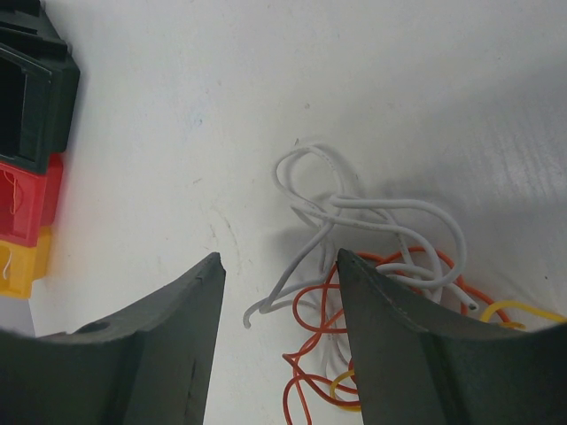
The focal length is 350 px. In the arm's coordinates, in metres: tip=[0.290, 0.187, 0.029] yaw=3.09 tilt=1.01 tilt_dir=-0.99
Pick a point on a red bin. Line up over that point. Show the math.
Red bin: pixel (28, 194)
Going straight down, the gripper lands at: (310, 250)
Offset right in the image ≈ -0.358 m
Offset up in the image ≈ 0.015 m
Image right, in the arm's axes = (cos(yaw), sin(yaw)) = (cos(3.09), sin(3.09)) = (-0.999, 0.052)
Image up, in the arm's axes = (-sin(yaw), cos(yaw)) = (-0.052, -0.999)
Move = offset right × image right + offset up × image up = -0.358 × (-0.999, 0.052) + 0.015 × (-0.052, -0.999) = (0.357, -0.034) m
Target = tip + move = (0.290, 0.187) + (0.357, -0.034) = (0.647, 0.153) m
Distance to move = √(0.357² + (-0.034)²) = 0.359 m
Lined up to begin with (within 0.02 m)? 0.359 ≥ 0.02, so no
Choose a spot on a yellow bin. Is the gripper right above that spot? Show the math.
Yellow bin: pixel (22, 263)
Going straight down, the gripper lands at: (310, 250)
Offset right in the image ≈ -0.437 m
Offset up in the image ≈ -0.077 m
Image right, in the arm's axes = (cos(yaw), sin(yaw)) = (cos(3.09), sin(3.09)) = (-0.999, 0.052)
Image up, in the arm's axes = (-sin(yaw), cos(yaw)) = (-0.052, -0.999)
Move = offset right × image right + offset up × image up = -0.437 × (-0.999, 0.052) + (-0.077) × (-0.052, -0.999) = (0.441, 0.054) m
Target = tip + move = (0.290, 0.187) + (0.441, 0.054) = (0.731, 0.241) m
Distance to move = √(0.441² + 0.054²) = 0.444 m
Lined up (within 0.02 m)? 0.444 ≥ 0.02, so no
